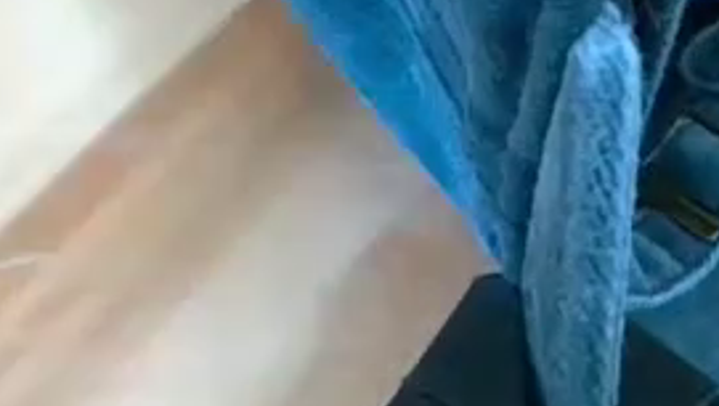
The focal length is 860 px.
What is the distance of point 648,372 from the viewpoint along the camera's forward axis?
7.6cm

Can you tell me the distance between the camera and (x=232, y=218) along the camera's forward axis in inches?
6.84

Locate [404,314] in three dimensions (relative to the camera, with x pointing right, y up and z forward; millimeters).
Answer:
(11, -26, 201)

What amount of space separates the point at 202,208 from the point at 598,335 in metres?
0.107

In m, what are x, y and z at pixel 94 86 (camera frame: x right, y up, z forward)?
(-0.045, 0.020, 0.155)

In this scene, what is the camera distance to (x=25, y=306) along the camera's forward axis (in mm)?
157

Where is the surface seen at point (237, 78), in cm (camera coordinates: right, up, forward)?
(-2.3, 2.4, 16.7)

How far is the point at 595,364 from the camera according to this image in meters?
0.078

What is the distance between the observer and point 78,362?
16.4cm

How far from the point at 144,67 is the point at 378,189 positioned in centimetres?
5.7

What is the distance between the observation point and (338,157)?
7.19 inches

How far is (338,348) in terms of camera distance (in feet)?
0.633

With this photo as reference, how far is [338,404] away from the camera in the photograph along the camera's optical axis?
19.6 cm

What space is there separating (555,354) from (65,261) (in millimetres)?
107

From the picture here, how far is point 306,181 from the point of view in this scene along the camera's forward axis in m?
0.180
